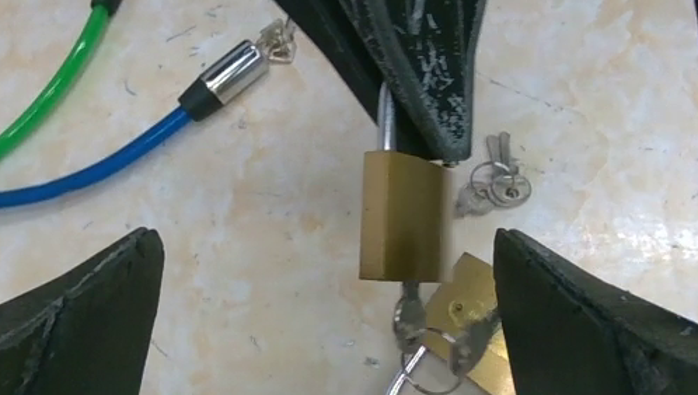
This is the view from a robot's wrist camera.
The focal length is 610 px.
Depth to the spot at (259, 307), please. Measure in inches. That's 13 in.
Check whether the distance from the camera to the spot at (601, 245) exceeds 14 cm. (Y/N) Y
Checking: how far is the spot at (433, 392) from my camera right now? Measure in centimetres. About 29 cm from the camera.
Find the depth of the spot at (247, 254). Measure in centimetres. Close to 35 cm.
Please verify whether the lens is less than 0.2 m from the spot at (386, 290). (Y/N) N
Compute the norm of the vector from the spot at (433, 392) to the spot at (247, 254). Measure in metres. I get 0.13 m.
